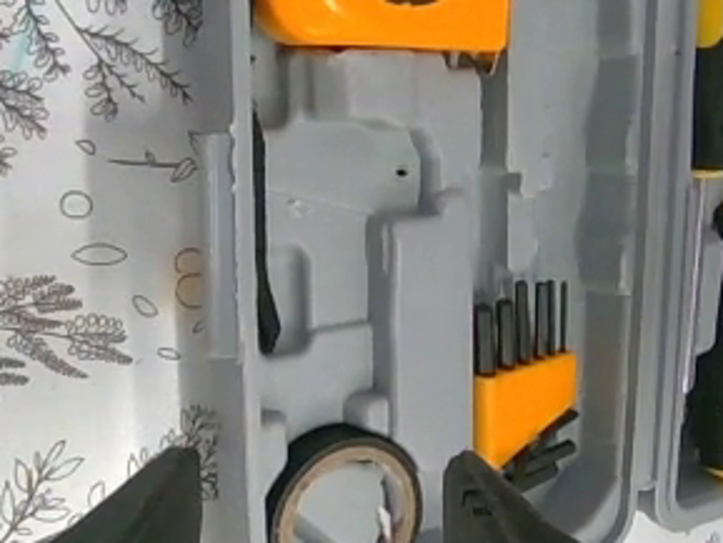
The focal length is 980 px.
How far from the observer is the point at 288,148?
0.208m

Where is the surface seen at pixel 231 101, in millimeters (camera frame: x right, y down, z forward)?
(-25, -33, 191)

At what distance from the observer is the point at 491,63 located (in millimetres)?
226

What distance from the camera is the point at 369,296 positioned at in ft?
0.722

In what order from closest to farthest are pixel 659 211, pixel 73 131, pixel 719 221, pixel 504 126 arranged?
pixel 73 131, pixel 504 126, pixel 659 211, pixel 719 221

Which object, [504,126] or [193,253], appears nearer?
[193,253]

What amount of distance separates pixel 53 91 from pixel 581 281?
0.458 ft

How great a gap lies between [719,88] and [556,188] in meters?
0.055

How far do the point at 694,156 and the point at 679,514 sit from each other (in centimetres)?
10.2

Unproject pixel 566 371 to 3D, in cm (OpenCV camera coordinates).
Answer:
(5.5, 2.7, 26.0)

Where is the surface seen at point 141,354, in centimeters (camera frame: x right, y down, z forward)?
(-4.7, 1.8, 20.8)

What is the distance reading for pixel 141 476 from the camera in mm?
127

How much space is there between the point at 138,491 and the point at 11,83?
99 mm

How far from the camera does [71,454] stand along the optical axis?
0.661 feet

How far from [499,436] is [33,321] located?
0.390ft

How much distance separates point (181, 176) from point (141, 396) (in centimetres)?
4.8

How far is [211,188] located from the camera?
200 mm

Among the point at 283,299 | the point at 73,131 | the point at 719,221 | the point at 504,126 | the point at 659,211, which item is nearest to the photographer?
the point at 73,131

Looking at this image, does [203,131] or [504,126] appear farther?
[504,126]

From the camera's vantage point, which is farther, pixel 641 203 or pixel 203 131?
pixel 641 203

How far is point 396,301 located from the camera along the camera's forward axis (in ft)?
0.717

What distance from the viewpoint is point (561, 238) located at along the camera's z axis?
253 millimetres

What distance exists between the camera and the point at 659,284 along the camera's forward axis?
0.264m
